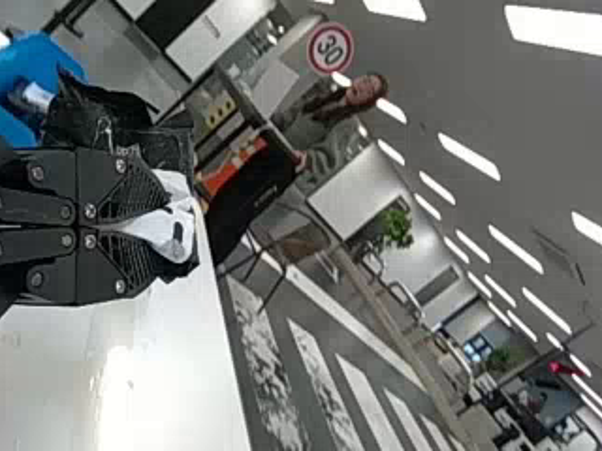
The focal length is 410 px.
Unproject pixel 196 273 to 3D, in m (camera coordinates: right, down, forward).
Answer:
(-0.167, 0.076, 0.648)

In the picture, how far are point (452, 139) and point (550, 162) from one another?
5.434 feet

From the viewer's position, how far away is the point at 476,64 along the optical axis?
385.0cm

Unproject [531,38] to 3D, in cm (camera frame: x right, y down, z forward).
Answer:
(160.5, -130.8, 283.5)

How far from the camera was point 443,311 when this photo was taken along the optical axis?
25.609ft

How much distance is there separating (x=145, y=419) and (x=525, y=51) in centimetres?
370.7

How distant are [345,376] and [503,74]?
3.019 metres

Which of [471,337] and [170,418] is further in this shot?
[471,337]

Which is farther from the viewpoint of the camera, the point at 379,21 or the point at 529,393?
the point at 529,393

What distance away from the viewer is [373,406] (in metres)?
3.599

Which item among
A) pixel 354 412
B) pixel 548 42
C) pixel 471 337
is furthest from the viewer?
pixel 471 337

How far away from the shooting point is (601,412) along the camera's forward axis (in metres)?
6.447

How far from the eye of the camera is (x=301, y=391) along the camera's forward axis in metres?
2.629

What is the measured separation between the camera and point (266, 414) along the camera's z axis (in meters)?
2.075

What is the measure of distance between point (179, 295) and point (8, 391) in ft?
0.932

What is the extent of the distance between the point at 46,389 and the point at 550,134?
4.237 m

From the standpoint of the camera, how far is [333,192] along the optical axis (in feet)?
27.135

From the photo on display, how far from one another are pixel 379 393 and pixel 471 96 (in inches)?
127.13

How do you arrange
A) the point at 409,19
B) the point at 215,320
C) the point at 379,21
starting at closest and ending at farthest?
the point at 215,320
the point at 409,19
the point at 379,21

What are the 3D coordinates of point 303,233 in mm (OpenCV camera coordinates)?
(16, 58, 2825)

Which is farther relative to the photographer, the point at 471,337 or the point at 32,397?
the point at 471,337

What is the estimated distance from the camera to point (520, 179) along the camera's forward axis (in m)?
4.700

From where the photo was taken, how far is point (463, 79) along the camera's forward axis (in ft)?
13.814
